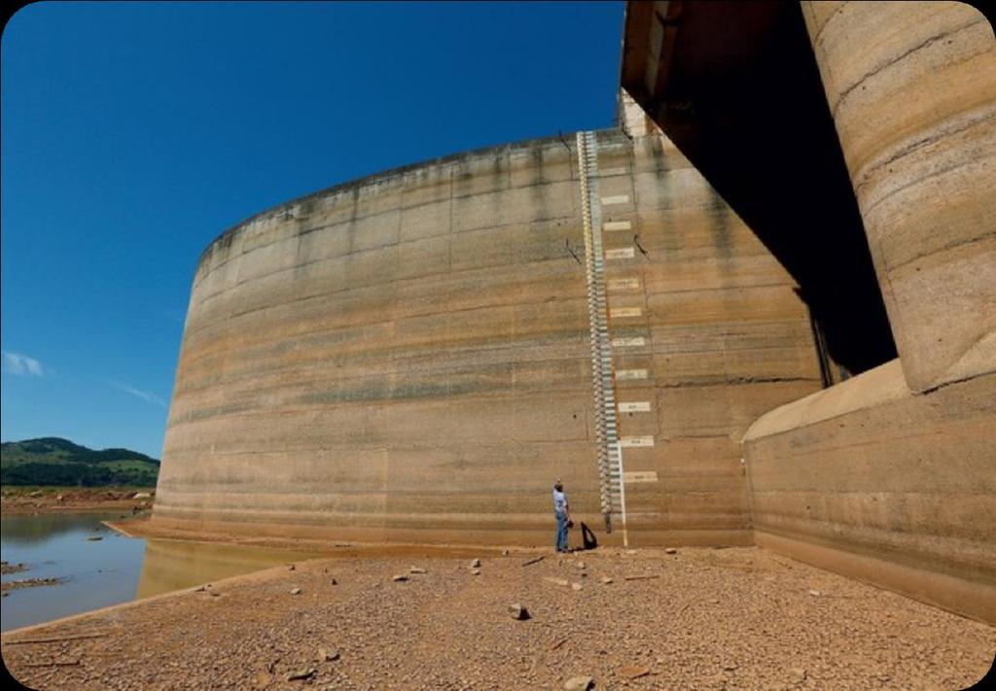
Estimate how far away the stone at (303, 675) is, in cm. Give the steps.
Edge pixels: (286, 678), (317, 672)
Actual size: about 29.8 cm
Size in pixels = sqrt((317 - 286)^2 + (678 - 672)^2) = 32 px
Focal length: about 500 px
Distance = focal length * actual size / size in pixels = 500 * 29.8 / 32 = 465.6 cm
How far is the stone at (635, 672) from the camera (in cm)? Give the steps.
Edge pixels: (620, 673), (650, 671)
Actual size: about 27.7 cm
Size in pixels = sqrt((650 - 620)^2 + (673 - 671)^2) = 30 px
Distance = focal length * actual size / size in pixels = 500 * 27.7 / 30 = 461.7 cm
